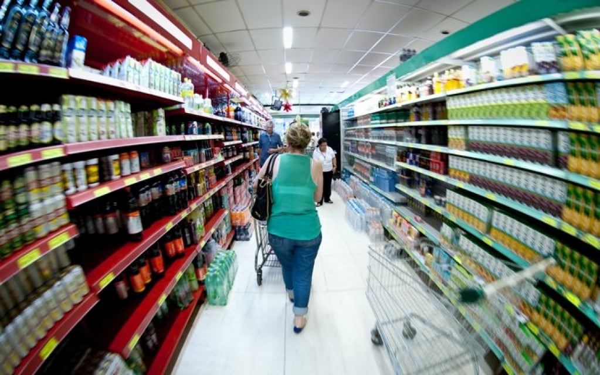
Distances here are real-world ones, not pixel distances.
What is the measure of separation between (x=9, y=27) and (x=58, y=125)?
0.37 m

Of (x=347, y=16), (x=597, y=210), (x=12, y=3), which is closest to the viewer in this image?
(x=12, y=3)

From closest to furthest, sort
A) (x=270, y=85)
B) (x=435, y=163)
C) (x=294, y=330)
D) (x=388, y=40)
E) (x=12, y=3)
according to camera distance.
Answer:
(x=12, y=3) < (x=294, y=330) < (x=435, y=163) < (x=388, y=40) < (x=270, y=85)

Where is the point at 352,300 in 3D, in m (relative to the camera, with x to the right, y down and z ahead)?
(0.55, 1.18, 2.52)

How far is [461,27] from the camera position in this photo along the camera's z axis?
15.9ft

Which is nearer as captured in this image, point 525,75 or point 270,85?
point 525,75

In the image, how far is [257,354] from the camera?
74.8 inches

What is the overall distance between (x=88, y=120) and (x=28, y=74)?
34cm

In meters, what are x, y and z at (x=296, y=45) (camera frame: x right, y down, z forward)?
(-0.08, -3.40, 5.79)

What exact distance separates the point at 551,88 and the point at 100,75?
8.23 feet

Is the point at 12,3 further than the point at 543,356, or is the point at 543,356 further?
the point at 543,356

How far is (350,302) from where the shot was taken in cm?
249

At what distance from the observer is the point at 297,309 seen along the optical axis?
207 centimetres

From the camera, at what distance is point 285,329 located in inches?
84.4

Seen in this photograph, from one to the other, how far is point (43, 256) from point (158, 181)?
0.91 metres

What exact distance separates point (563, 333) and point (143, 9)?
3.14 metres

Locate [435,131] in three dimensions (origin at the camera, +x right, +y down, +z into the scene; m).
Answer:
(1.55, -0.64, 2.75)

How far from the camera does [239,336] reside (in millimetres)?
2068

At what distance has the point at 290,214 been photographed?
6.17ft

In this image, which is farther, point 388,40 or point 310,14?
point 388,40

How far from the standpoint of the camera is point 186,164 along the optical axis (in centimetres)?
223

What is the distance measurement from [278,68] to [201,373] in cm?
782

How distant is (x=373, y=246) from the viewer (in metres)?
3.42
